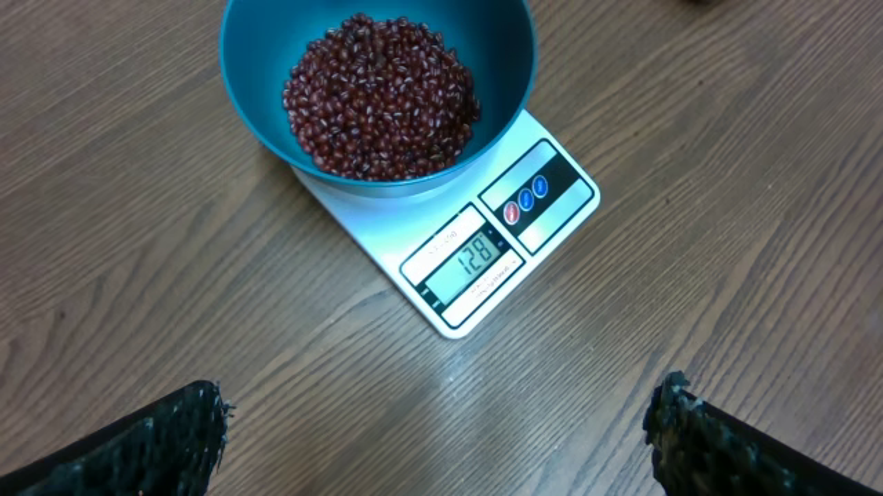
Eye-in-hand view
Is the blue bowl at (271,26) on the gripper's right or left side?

Easy: left.

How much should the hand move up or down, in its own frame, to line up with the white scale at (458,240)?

It's 5.3 centimeters down.

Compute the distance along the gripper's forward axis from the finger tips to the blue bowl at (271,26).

It's 22.6 centimeters.

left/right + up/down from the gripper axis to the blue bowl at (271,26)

The gripper should go 10.3 centimeters left and 7.5 centimeters up.

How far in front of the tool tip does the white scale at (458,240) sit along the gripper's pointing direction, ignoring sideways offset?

That'd be 19.9 centimeters.

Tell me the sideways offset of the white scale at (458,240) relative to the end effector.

1.0 centimeters right, roughly.

